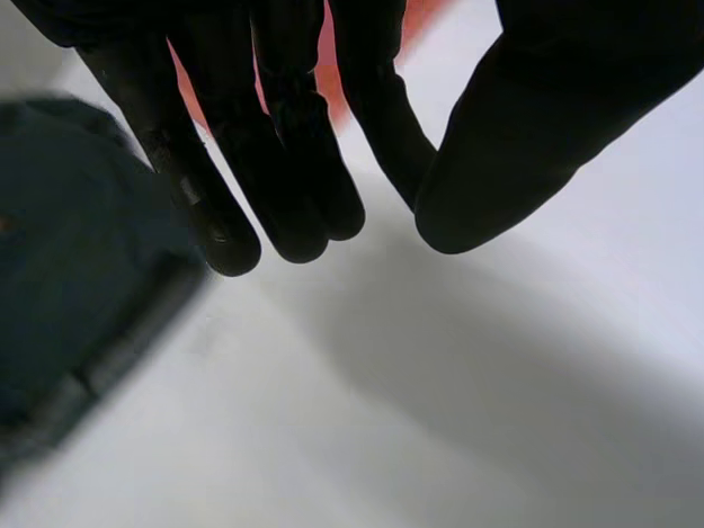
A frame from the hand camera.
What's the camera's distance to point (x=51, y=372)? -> 27.9cm.
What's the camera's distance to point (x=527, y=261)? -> 20.9cm.
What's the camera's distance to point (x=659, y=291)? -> 18.9cm.
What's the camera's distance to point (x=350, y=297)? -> 23.3cm.
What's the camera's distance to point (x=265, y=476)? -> 21.6cm.
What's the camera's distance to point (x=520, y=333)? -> 19.5cm.
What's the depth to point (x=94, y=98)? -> 53.8cm.
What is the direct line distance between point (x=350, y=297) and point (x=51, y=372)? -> 20.3cm.
